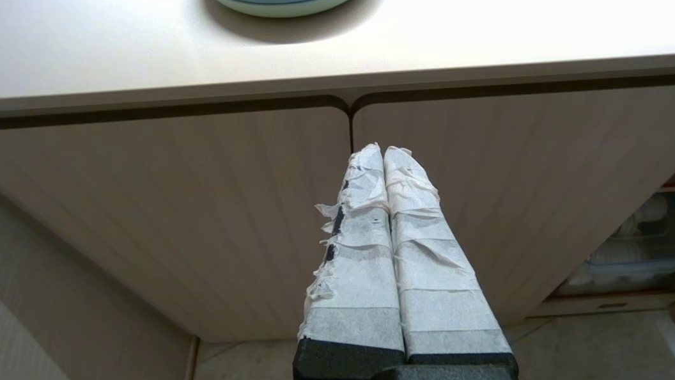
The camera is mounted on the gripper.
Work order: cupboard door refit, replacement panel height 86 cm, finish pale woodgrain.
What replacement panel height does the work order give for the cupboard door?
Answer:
The work order gives a replacement panel height of 86 cm.
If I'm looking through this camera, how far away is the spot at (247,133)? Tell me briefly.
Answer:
I'd say 0.431 metres.
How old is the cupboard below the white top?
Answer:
The photo doesn't show how old the cupboard is.
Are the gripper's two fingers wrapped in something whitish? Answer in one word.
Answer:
Yes
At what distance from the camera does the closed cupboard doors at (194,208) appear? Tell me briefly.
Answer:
Depth: 0.552 metres.
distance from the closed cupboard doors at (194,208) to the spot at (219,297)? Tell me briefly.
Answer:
Close to 0.349 metres.
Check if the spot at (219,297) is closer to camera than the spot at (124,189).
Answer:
No.
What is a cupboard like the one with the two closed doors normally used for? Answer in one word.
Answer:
Storage
